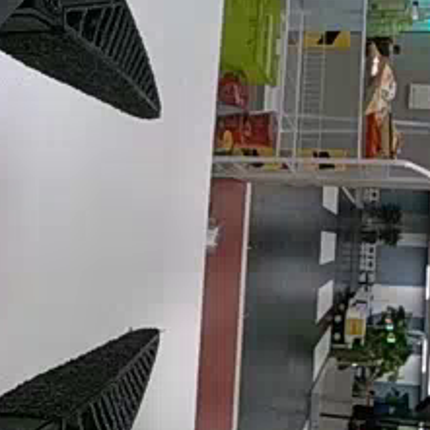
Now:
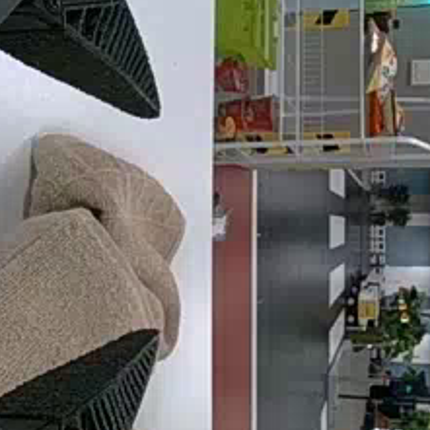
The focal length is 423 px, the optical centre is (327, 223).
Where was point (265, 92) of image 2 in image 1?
[264, 108]
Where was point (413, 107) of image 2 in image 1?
[409, 131]
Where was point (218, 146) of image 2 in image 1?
[215, 159]
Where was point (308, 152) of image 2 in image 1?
[303, 169]
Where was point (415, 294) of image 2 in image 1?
[402, 314]
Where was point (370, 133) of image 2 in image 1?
[366, 154]
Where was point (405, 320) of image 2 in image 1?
[392, 339]
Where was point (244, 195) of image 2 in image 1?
[237, 208]
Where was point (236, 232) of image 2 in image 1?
[227, 244]
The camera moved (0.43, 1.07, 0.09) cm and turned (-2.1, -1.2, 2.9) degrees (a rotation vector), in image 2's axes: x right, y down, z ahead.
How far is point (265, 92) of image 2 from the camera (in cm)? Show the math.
In image 1: (264, 108)
Lens distortion: small
With the camera's turn undone = (264, 108) rotated by (2.1, 1.2, -2.9) degrees = (266, 95)
Shift in y = 95 - 92 = 3 px, too small to triangulate
Estimated depth ≈ 172.1 cm
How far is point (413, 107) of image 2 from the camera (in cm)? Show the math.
In image 1: (409, 131)
Lens distortion: small
With the camera's turn undone = (409, 131) rotated by (2.1, 1.2, -2.9) degrees = (414, 110)
Shift in y = 110 - 107 = 3 px, too small to triangulate
Estimated depth ≈ 208.1 cm
